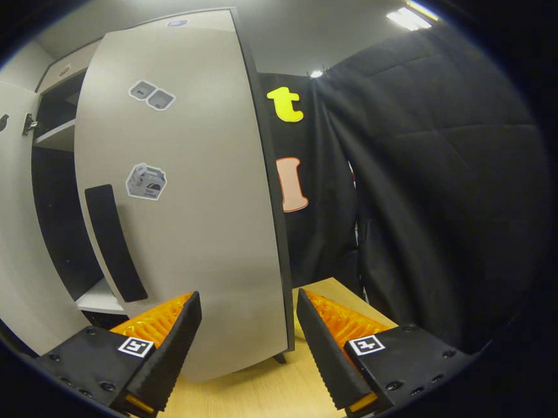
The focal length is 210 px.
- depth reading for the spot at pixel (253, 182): 27 cm.
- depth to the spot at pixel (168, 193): 22 cm.
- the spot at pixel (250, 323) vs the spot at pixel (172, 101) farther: The spot at pixel (250, 323).
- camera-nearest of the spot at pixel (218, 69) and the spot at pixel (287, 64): The spot at pixel (218, 69).
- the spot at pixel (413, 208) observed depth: 75 cm.
